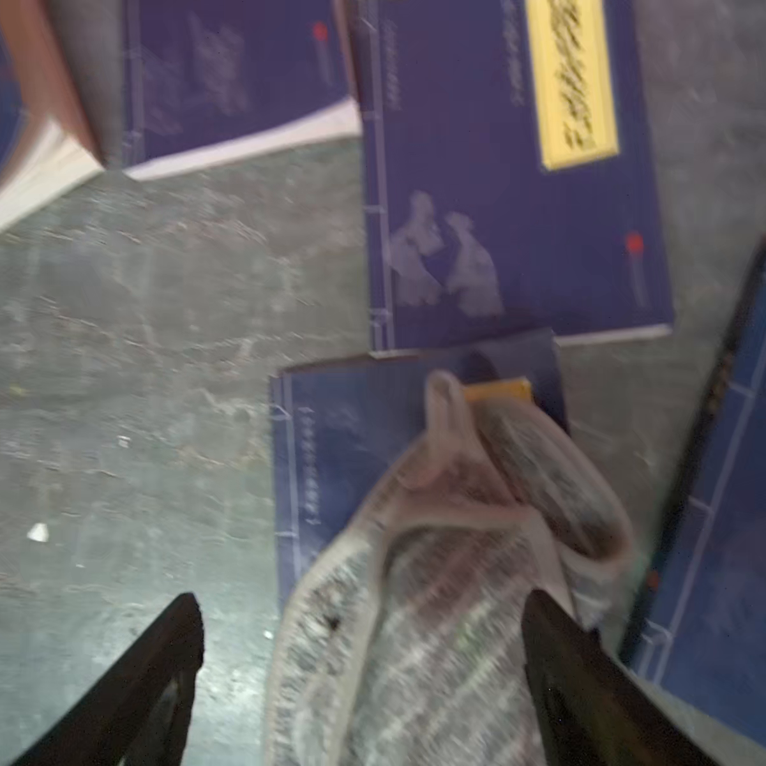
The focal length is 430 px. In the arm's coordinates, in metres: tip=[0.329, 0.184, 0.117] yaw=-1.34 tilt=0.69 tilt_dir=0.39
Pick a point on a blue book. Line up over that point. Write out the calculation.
Blue book: pixel (514, 219)
Spot straight below the gripper: (383, 572)
Offset right in the image ≈ 0.060 m
Offset up in the image ≈ 0.142 m
Image right, in the arm's axes = (cos(yaw), sin(yaw)) = (cos(-1.34), sin(-1.34)) = (0.229, -0.973)
Image up, in the arm's axes = (-sin(yaw), cos(yaw)) = (0.973, 0.229)
Move = offset right * image right + offset up * image up = 0.060 * (0.229, -0.973) + 0.142 * (0.973, 0.229) = (0.152, -0.026) m
Goal = tip + move = (0.329, 0.184) + (0.152, -0.026) = (0.481, 0.158) m
Distance to move = sqrt(0.152^2 + (-0.026)^2) = 0.154 m
Lined up before moving (within 0.02 m)? 0.154 >= 0.02, so no
